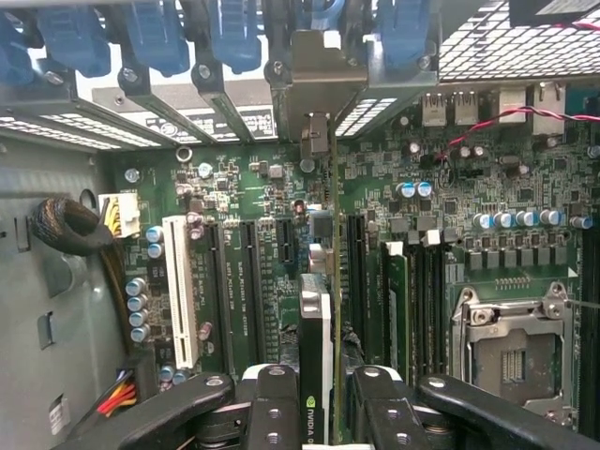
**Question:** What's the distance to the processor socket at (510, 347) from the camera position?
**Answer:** 224 mm.

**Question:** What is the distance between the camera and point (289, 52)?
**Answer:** 101 mm.

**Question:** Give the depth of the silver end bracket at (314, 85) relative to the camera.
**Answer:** 107 mm.

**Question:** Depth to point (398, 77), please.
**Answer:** 104 mm.

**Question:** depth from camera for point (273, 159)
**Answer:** 212 mm.

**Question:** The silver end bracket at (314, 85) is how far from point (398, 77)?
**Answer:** 24 mm.

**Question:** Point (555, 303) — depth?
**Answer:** 221 mm.

